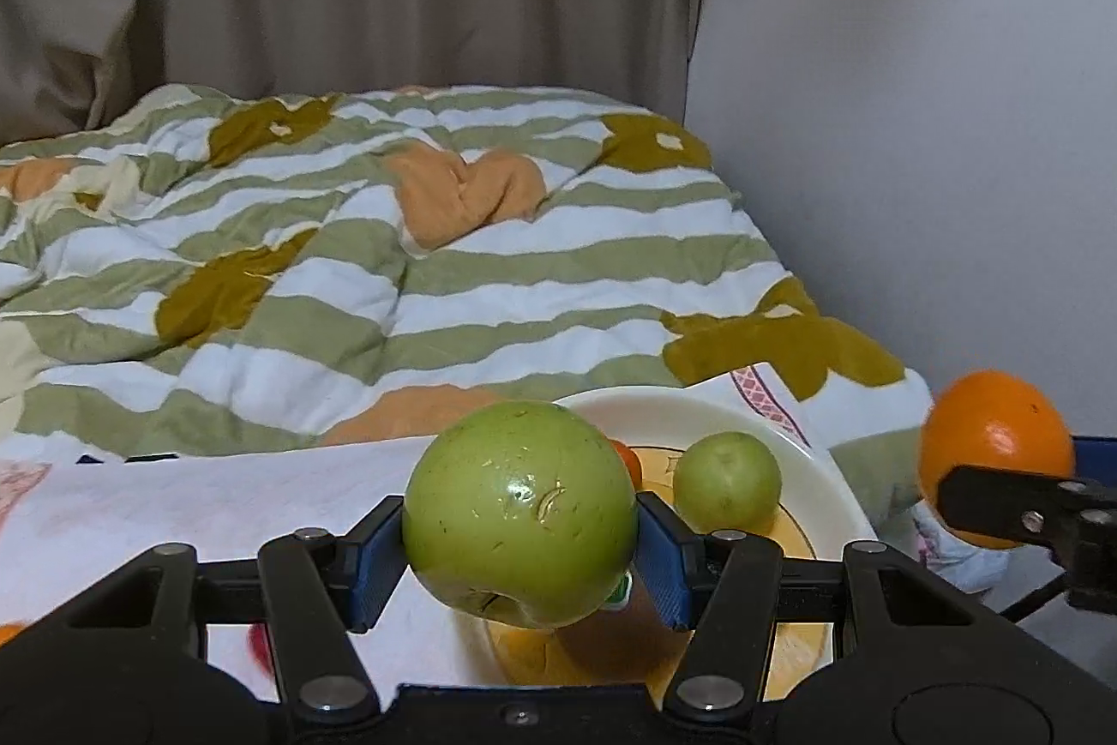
If the large green apple at (519,507) were packed so it is in the same image column as the small orange fruit at (991,417), would that mean pushing it left?
No.
If the picture were mirrored horizontally, on which side of the large green apple at (519,507) would the small orange fruit at (991,417) show up, left or right?
Left.
Suppose someone insists the small orange fruit at (991,417) is not farther from the camera than the small green fruit at (729,479). Are they right or wrong?
Right.
